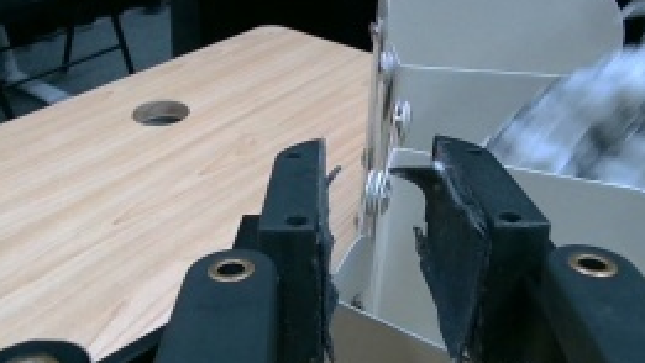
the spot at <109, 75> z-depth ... 1.987 meters
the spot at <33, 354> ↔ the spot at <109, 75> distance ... 2.100 meters
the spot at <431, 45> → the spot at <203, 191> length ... 0.199 meters
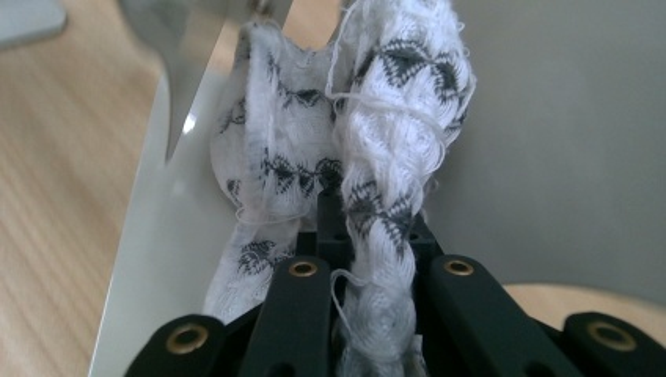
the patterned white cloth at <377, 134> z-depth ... 0.077 meters
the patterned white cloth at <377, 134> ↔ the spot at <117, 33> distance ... 0.132 meters
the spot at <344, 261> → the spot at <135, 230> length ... 0.077 meters
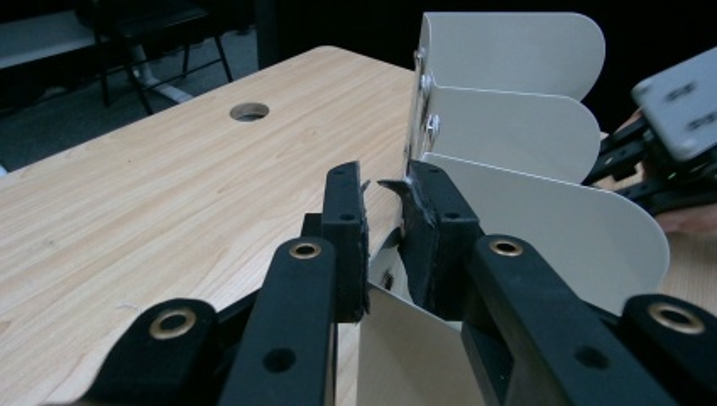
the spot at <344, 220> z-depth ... 0.083 meters
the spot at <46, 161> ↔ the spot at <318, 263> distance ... 0.442 meters
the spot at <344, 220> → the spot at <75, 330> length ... 0.259 meters
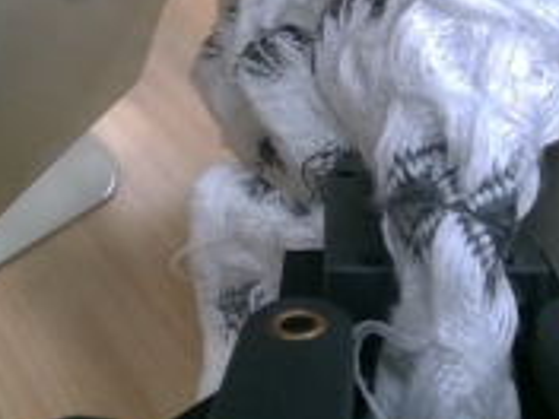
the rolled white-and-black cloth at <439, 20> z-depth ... 0.074 meters
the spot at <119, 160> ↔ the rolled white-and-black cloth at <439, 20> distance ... 0.158 meters
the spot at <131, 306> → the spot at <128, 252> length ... 0.016 meters
